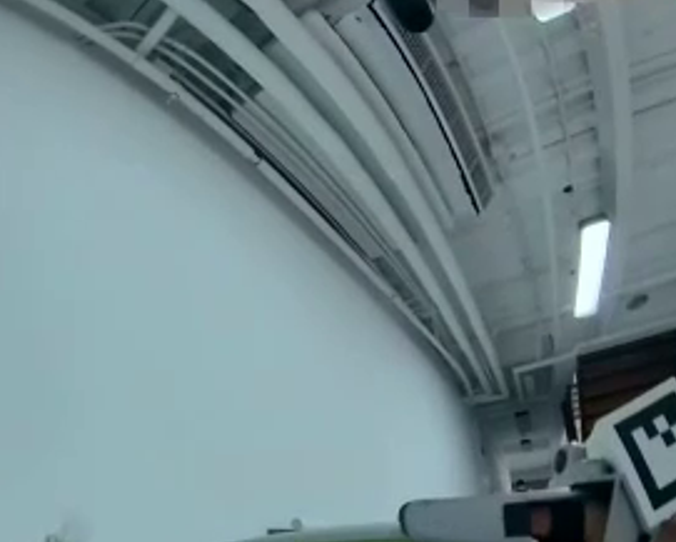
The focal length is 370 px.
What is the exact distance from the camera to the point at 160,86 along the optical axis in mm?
1261

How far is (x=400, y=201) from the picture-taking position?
206.4 centimetres

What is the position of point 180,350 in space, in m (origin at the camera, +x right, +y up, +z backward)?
(-0.370, -0.181, -0.851)

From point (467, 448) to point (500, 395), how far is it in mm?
1002

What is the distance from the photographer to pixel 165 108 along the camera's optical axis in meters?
1.355

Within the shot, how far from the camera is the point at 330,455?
1278 mm

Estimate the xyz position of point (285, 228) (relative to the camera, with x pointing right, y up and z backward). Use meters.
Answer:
(-0.222, 0.190, -1.747)

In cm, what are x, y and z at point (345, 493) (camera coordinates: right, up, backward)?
(7.8, -79.0, -127.2)

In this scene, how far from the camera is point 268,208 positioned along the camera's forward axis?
1677mm

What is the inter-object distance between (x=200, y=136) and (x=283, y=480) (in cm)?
129.9

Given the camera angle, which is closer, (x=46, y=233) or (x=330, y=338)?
(x=46, y=233)

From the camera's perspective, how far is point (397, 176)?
1864mm

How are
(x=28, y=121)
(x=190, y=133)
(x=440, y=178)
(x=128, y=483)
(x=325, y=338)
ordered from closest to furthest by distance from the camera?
1. (x=128, y=483)
2. (x=28, y=121)
3. (x=190, y=133)
4. (x=325, y=338)
5. (x=440, y=178)

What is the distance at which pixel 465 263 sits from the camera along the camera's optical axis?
2981mm

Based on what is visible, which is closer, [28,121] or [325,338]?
[28,121]

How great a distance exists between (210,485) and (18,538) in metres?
0.466

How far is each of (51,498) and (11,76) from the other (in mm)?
1069

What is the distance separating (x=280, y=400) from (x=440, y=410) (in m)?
2.278

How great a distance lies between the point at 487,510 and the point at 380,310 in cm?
231.4

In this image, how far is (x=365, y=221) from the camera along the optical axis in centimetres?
218.1

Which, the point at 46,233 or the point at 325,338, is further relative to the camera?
the point at 325,338

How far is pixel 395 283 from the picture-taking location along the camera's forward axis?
268.4cm

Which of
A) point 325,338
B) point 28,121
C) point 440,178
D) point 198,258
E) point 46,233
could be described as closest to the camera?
point 46,233
